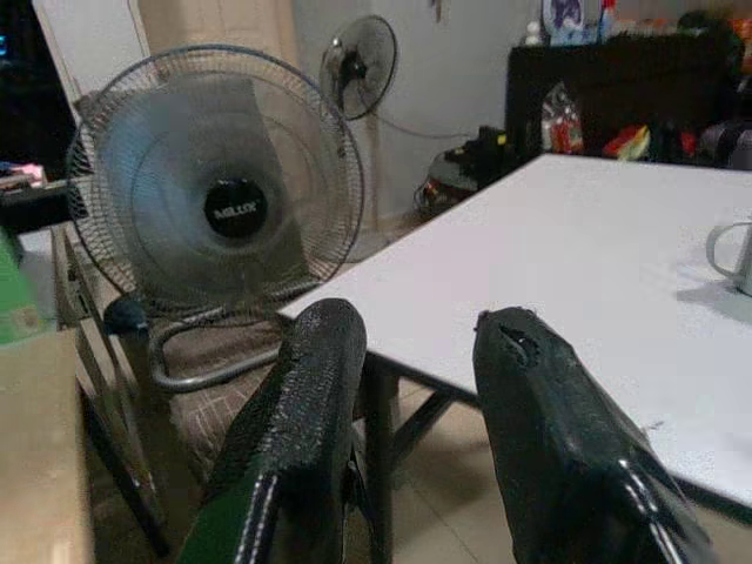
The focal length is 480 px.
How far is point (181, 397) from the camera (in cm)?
77.1
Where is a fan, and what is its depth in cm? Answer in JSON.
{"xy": [217, 187], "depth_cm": 73.1}
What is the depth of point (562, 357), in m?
0.073
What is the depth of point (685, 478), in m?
0.266
